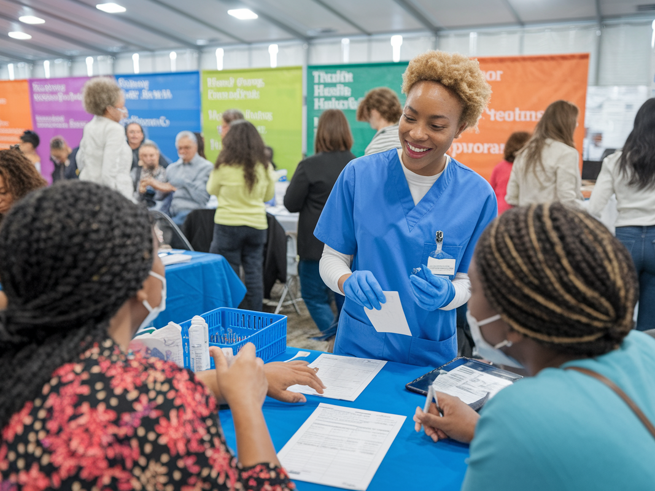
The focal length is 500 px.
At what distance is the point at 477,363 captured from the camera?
158 centimetres

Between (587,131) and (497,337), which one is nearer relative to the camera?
(497,337)

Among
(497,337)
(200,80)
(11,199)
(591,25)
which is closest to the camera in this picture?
(497,337)

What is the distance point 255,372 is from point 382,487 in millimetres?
339

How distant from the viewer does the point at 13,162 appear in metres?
2.32

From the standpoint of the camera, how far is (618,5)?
7.62 metres

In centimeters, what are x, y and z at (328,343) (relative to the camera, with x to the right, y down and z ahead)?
(1, 74, 384)

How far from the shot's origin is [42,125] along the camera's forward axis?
713 cm

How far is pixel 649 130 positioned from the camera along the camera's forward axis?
3.16 metres

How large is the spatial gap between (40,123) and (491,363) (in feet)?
24.7

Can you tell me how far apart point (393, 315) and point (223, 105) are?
495 centimetres

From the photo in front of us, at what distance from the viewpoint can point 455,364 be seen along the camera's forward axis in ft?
5.13

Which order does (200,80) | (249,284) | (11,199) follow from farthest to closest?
1. (200,80)
2. (249,284)
3. (11,199)

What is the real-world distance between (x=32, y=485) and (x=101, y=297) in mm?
261

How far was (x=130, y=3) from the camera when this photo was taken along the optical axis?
8516mm

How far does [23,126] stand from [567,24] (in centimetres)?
887

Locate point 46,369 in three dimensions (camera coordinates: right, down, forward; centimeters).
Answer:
(-39, 17, 69)

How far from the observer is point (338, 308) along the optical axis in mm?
3176

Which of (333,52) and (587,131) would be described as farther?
(333,52)

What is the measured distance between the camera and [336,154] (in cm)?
356

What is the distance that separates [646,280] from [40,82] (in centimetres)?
755

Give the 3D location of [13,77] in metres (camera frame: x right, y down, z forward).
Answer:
(-9.73, -5.22, 15.21)

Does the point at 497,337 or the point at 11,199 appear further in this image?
the point at 11,199
